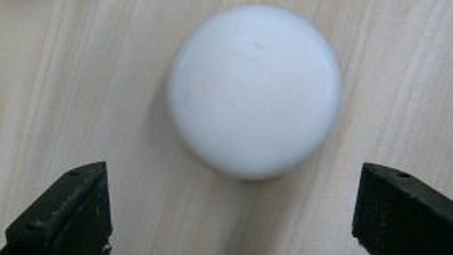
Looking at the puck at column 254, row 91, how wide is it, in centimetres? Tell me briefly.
6.1 cm wide.

